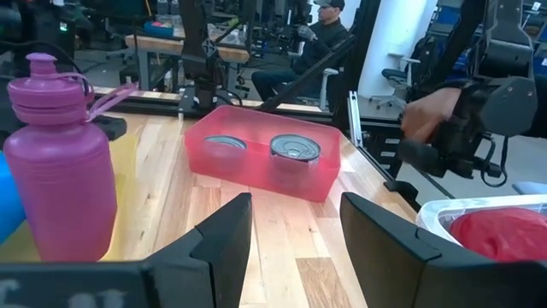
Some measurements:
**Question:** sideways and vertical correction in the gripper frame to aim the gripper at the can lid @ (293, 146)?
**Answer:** 1.9 centimeters right; 8.5 centimeters down

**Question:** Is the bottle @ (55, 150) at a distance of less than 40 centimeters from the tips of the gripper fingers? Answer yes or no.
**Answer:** Yes

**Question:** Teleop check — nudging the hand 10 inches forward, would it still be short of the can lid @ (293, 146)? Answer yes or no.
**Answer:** Yes

